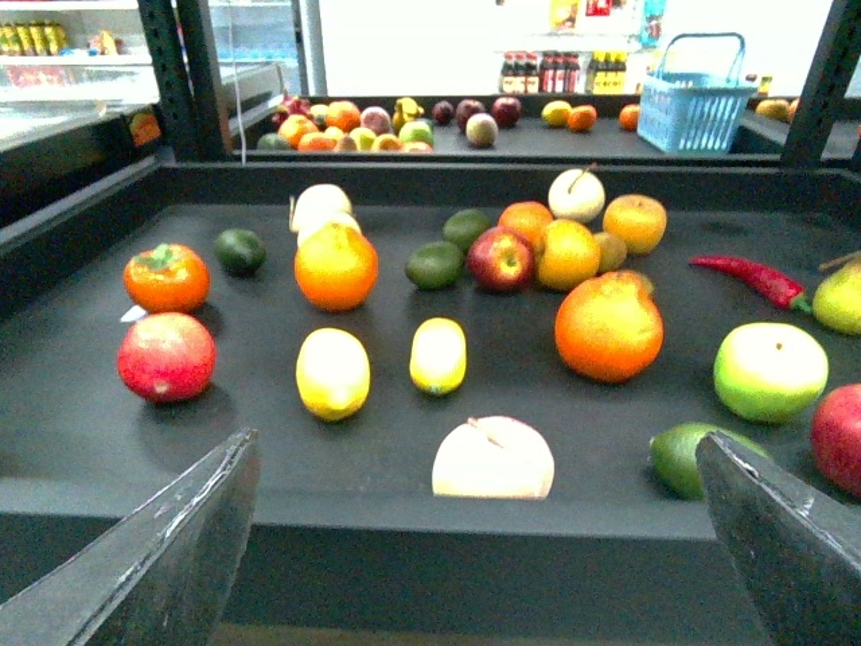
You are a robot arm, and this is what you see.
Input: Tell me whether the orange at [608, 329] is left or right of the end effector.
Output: Right.
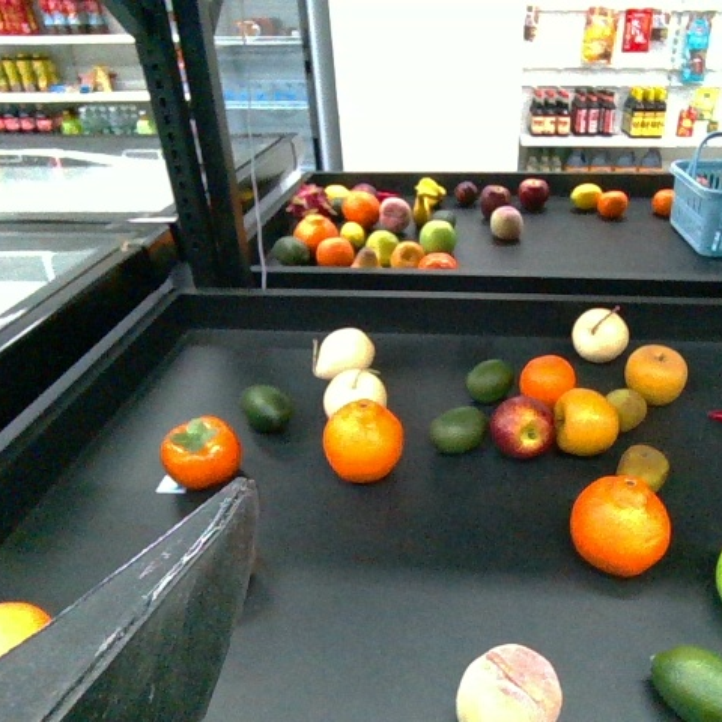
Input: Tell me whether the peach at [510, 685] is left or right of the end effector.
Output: Right.
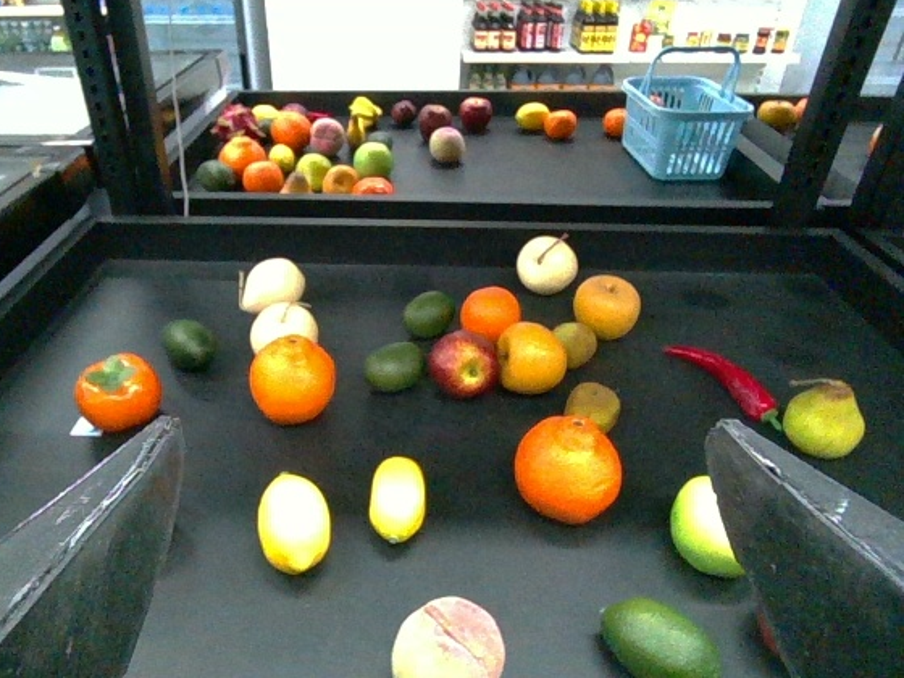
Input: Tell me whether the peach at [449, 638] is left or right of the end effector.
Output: Right.
